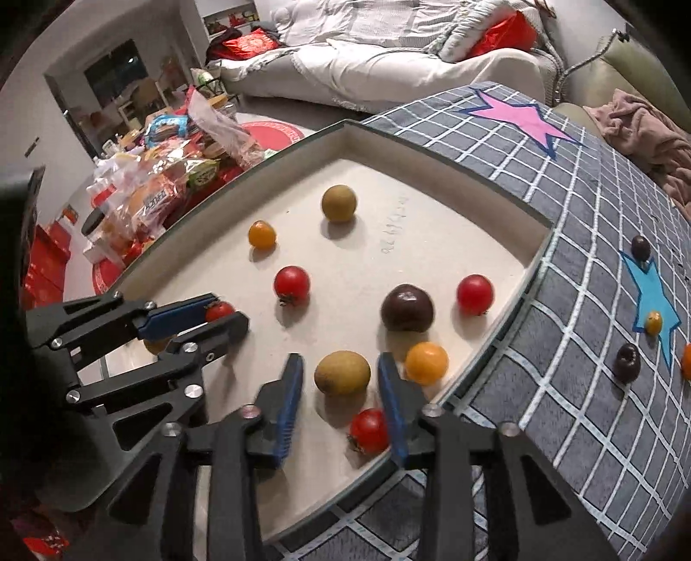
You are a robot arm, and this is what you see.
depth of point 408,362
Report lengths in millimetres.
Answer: Around 126 mm
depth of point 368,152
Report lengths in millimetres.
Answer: Around 219 mm
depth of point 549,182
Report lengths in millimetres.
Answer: Around 196 mm
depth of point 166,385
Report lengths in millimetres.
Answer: Around 88 mm
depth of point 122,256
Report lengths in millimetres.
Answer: Around 423 mm
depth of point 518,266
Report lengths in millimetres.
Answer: Around 154 mm
